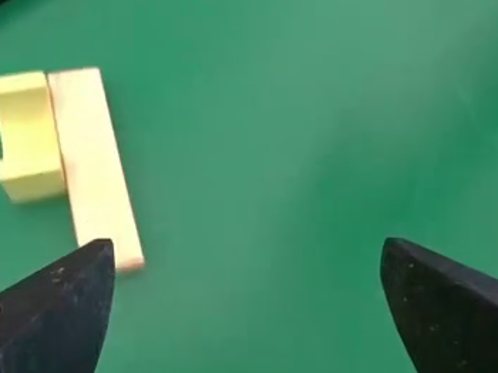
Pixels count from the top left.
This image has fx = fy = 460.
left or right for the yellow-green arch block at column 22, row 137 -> left
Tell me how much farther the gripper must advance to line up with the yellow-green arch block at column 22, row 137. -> 5.5 in
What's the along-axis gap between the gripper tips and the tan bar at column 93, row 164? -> 5.4 in
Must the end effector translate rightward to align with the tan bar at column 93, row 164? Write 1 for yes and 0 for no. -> 0
